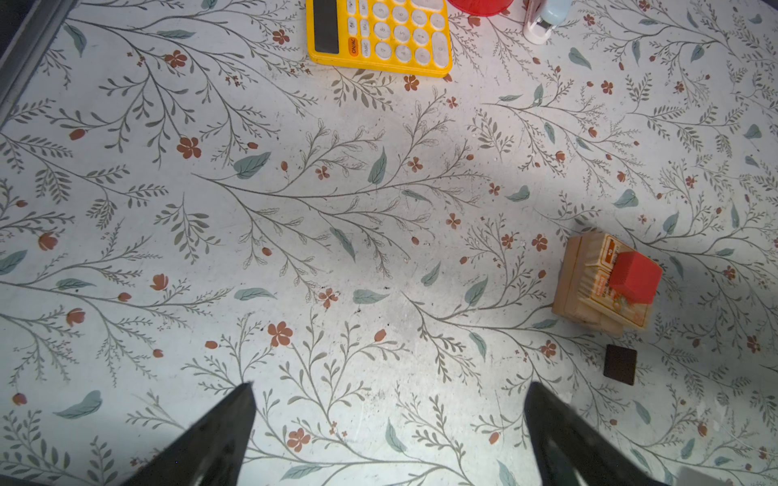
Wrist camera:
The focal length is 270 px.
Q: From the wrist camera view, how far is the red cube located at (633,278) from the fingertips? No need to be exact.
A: 24 centimetres
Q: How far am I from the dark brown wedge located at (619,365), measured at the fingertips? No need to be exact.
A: 28 centimetres
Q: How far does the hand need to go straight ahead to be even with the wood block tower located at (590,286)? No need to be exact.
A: 13 centimetres
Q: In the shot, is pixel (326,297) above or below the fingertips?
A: Above
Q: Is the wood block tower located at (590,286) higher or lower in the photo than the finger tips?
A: Higher
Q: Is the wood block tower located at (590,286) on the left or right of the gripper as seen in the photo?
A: Right
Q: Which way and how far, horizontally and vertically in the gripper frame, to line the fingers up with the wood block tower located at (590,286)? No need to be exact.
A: Right by 18 centimetres, down by 5 centimetres
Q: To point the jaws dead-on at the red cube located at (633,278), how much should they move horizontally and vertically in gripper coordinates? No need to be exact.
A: Right by 20 centimetres, down by 4 centimetres
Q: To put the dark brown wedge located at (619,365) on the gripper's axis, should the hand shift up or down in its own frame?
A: Down
